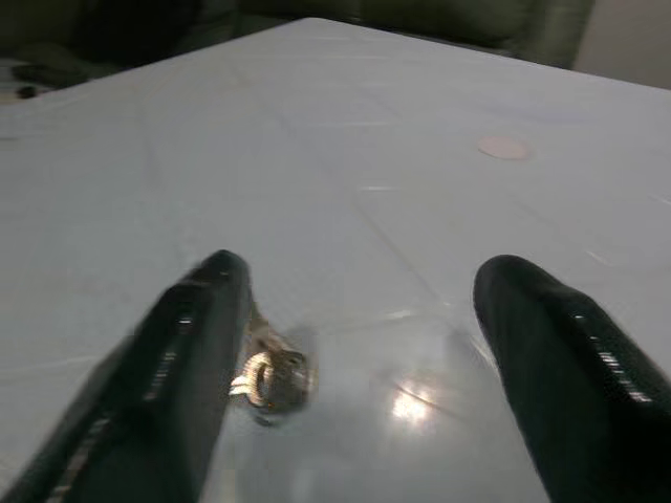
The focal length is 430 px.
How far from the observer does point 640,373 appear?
6.1cm

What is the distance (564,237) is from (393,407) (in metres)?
0.178

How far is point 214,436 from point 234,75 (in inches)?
18.32

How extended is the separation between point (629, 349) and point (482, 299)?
3.8 centimetres

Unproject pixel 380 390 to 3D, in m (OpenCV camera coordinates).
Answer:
(0.019, 0.058, 0.172)

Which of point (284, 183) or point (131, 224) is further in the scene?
point (284, 183)

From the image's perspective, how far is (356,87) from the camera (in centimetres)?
48.1

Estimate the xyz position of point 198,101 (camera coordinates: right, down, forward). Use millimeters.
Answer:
(-128, -138, 405)

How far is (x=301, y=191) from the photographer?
0.290 m

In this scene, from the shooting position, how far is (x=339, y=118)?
15.67 inches

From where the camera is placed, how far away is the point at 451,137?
0.388 m

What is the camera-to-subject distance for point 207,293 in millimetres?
78

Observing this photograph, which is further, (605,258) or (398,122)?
(398,122)

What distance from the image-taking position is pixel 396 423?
6.34 inches

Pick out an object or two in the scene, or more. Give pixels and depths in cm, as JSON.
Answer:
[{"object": "keys", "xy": [271, 378], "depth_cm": 16.7}]

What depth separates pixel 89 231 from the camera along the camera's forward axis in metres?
0.238

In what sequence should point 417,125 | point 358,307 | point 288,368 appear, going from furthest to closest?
point 417,125 → point 358,307 → point 288,368

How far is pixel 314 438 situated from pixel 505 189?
0.792 ft
